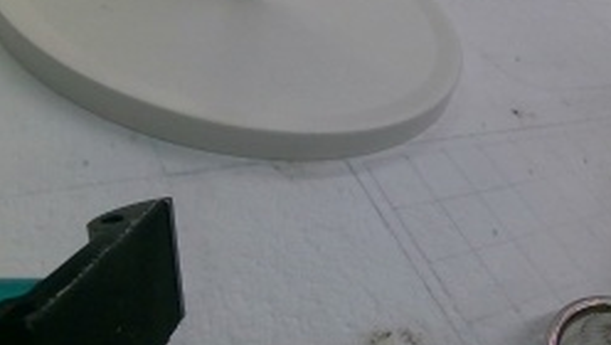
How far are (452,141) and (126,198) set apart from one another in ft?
0.431

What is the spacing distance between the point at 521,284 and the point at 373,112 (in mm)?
84

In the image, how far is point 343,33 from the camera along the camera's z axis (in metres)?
0.248

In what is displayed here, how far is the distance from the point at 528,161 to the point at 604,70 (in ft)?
0.464

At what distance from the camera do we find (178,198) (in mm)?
169

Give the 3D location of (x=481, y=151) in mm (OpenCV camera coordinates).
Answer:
(76, -9, 224)

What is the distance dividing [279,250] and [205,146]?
4.7 cm

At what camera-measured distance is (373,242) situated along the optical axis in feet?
0.569

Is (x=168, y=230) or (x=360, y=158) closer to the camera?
(x=168, y=230)

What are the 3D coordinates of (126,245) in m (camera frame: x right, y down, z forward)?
(-0.025, 0.010, 0.077)

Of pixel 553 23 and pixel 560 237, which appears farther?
pixel 553 23

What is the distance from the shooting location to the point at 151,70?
19.5 centimetres

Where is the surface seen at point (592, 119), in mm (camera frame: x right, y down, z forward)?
(152, -28, 269)

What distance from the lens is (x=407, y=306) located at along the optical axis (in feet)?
0.516

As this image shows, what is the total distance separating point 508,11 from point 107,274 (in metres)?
0.340

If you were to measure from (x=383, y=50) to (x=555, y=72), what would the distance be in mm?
120

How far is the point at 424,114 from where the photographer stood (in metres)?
0.219

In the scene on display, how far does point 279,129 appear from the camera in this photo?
18.6cm

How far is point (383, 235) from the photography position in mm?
177

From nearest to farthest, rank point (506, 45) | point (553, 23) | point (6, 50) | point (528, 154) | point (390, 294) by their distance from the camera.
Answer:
point (390, 294), point (6, 50), point (528, 154), point (506, 45), point (553, 23)

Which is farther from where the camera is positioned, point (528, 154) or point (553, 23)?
point (553, 23)

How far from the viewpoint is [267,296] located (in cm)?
15.0

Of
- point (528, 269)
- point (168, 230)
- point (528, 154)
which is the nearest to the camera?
point (168, 230)
